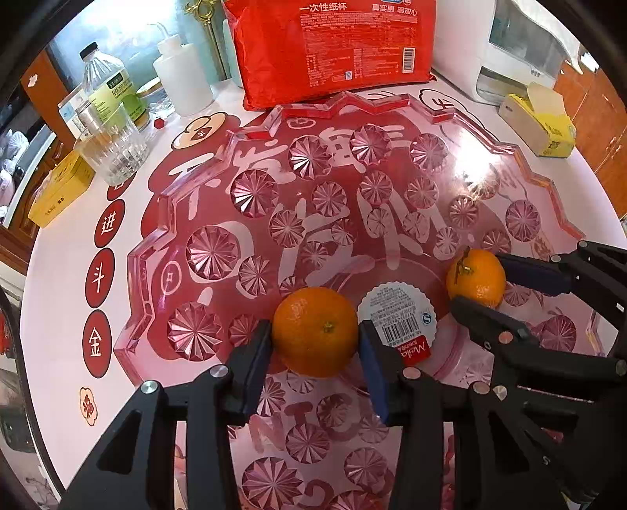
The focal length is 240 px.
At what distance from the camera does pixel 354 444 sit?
0.11 meters

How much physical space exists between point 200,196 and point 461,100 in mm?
380

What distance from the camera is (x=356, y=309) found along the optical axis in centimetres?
14.6

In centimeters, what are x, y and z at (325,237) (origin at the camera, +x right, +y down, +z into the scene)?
(0.9, -1.9, 16.4)

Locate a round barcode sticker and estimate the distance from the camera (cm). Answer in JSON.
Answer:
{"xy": [400, 314], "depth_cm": 14.1}

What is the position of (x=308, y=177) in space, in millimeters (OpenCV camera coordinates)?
(-2, -57, 149)

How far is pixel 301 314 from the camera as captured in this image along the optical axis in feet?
0.35

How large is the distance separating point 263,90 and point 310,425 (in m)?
0.30

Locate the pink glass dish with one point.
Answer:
(392, 106)

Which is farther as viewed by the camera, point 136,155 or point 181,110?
point 181,110

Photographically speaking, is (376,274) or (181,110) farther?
(181,110)

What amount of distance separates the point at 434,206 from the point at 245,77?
0.768 feet

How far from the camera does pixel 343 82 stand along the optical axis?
0.743 feet

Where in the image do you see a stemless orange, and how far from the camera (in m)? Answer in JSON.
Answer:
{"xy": [316, 332], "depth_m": 0.104}

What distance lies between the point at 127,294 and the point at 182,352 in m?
0.12

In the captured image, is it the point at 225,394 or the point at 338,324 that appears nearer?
the point at 225,394

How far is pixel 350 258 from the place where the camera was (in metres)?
0.16

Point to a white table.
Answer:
[58,275]

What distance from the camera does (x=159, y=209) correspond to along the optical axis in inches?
4.09

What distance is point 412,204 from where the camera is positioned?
163 millimetres

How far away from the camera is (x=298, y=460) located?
9.1cm
